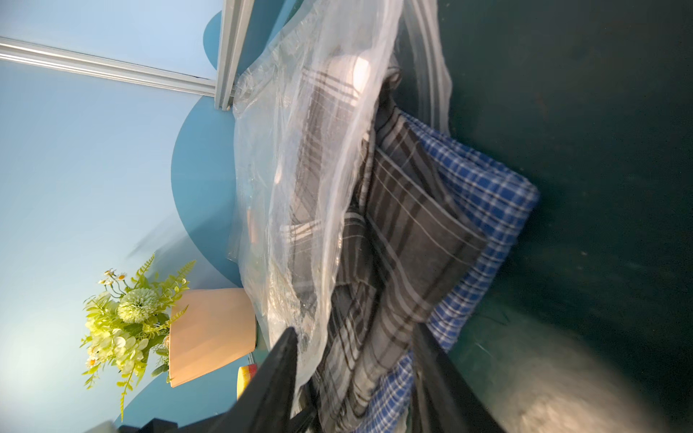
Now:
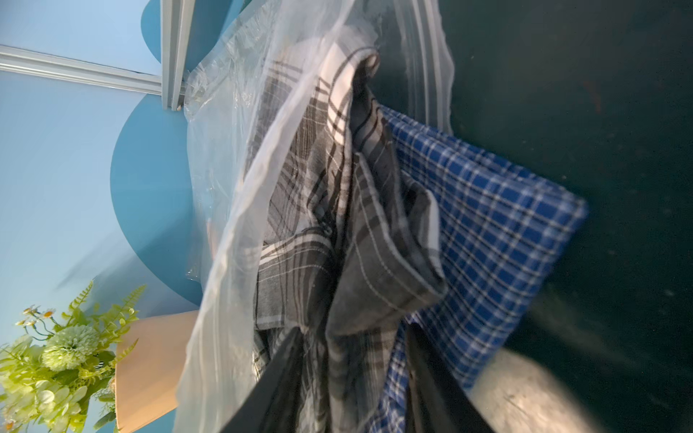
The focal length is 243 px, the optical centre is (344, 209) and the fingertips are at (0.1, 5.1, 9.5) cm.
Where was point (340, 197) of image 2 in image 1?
[363, 184]
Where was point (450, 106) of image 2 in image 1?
[448, 113]
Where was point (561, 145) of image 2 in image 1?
[521, 145]
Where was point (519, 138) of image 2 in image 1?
[493, 138]
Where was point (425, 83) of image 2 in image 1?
[431, 93]
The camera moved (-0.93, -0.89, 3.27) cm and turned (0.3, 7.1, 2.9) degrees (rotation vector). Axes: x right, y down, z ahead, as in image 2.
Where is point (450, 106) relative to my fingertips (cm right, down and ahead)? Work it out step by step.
Same point in image 1: (448, 113)
Lens distortion: small
Without the rotation = (448, 113) rotated by (-0.3, -7.1, -2.9) degrees = (409, 114)
Parallax in x = 409 - 450 = -41 px
Pixels from centre = 409 - 344 = 65 px
Depth = (focal length * move right - pixels from centre * move ahead) / parallax = (243 * (-0.93) - 65 * 3.27) / (-41) = (-225.99 - 212.55) / (-41) = -438.54 / (-41) = 10.7 cm
Right of the camera: about 4.7 cm
Down from the camera: about -4.2 cm
Offset = (right, down, depth) - fingertips = (4.7, -4.2, 10.7) - (0.1, 5.1, 9.5) = (4.6, -9.3, 1.2) cm
Would the fingertips close on that exact spot? no
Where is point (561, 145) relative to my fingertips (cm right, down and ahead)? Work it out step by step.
Same point in image 1: (521, 145)
Lens distortion: small
Without the rotation = (521, 145) rotated by (-0.3, -7.1, -2.9) degrees = (475, 144)
Parallax in x = 475 - 561 = -86 px
Pixels from centre = 475 - 344 = 131 px
Depth = (focal length * move right - pixels from centre * move ahead) / parallax = (243 * (-0.93) - 131 * 3.27) / (-86) = (-225.99 - 428.37) / (-86) = -654.36 / (-86) = 7.6 cm
Right of the camera = (x - centre x) * depth / focal length = (561 - 344) * 7.6 / 243 = 6.8 cm
Down from the camera = (y - centre y) * depth / focal length = (145 - 209) * 7.6 / 243 = -2.0 cm
Offset = (right, down, depth) - fingertips = (6.8, -2.0, 7.6) - (0.1, 5.1, 9.5) = (6.7, -7.1, -1.9) cm
Would the fingertips close on that exact spot? no
